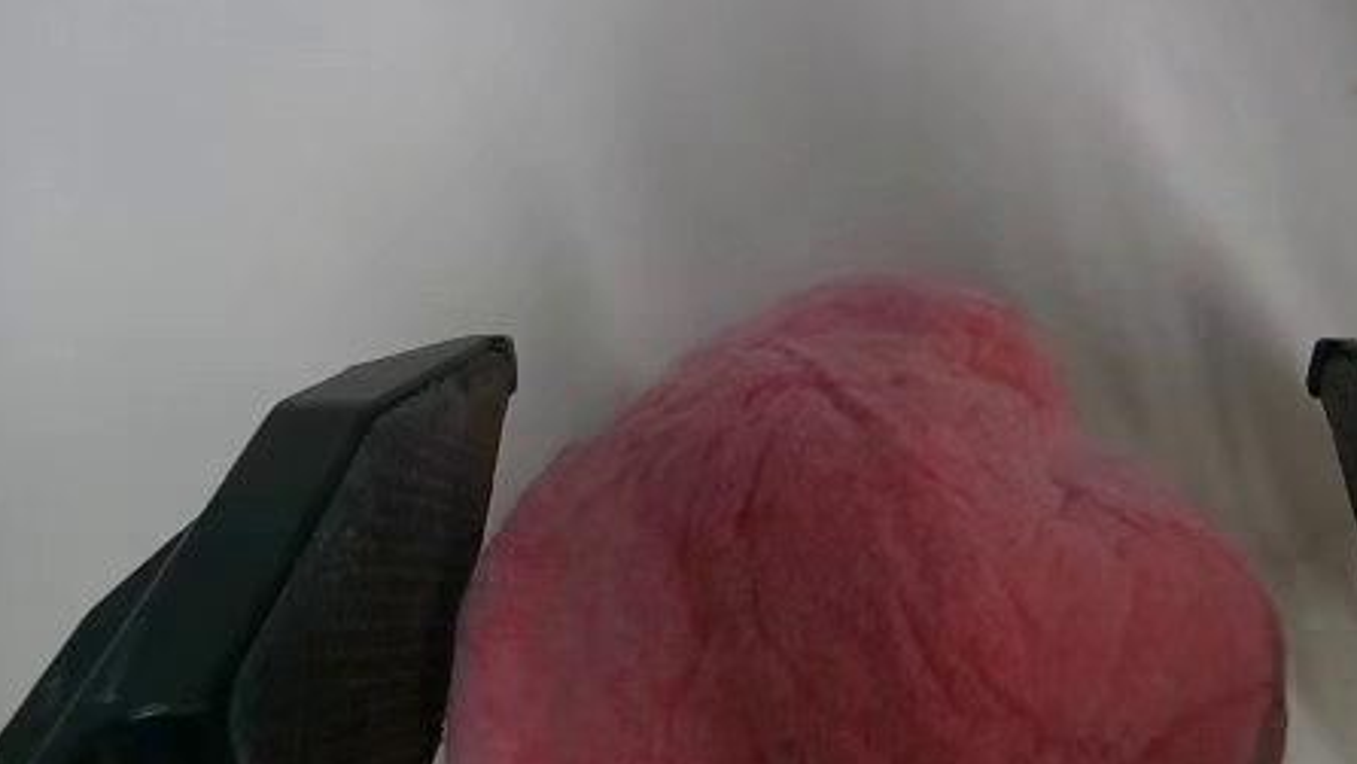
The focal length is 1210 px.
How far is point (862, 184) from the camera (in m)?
0.156
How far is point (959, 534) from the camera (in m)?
0.074
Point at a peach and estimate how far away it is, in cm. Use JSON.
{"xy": [856, 671], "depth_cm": 6.9}
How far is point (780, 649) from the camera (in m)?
0.070
